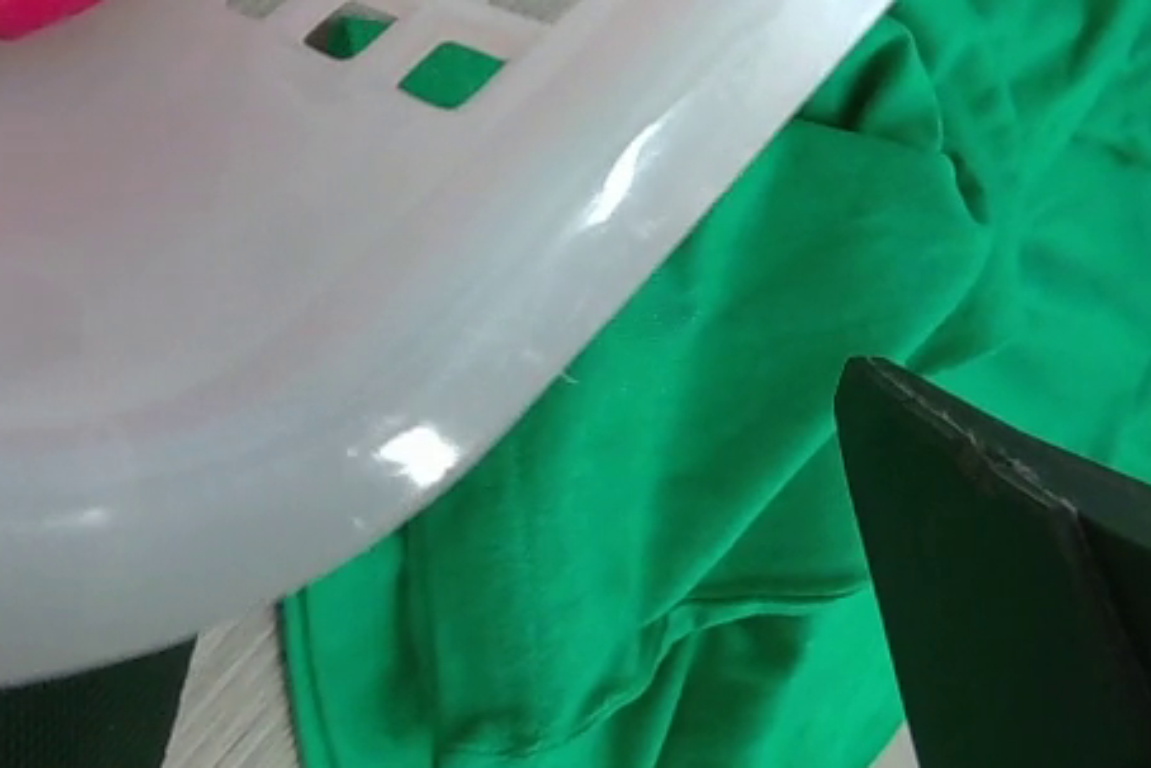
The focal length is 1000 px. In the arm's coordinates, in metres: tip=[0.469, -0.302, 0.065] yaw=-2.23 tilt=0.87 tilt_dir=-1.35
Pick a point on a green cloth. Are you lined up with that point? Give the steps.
Green cloth: pixel (1035, 196)
Going straight down, the gripper lands at: (422, 297)
Gap right in the image ≈ 0.221 m
Gap up in the image ≈ -0.010 m (measured in the arm's xy plane; from this camera angle, the point appears above the landing spot)
Image right, in the arm's axes = (cos(yaw), sin(yaw)) = (cos(-2.23), sin(-2.23)) = (-0.612, -0.790)
Image up, in the arm's axes = (-sin(yaw), cos(yaw)) = (0.790, -0.612)
Move = gap right * image right + gap up * image up = 0.221 * (-0.612, -0.790) + (-0.010) * (0.790, -0.612) = (-0.143, -0.168) m
New position = tip + move = (0.469, -0.302) + (-0.143, -0.168) = (0.326, -0.470) m
Distance to move = sqrt((-0.143)^2 + (-0.168)^2) = 0.221 m
Lined up (within 0.02 m)? 0.221 >= 0.02, so no
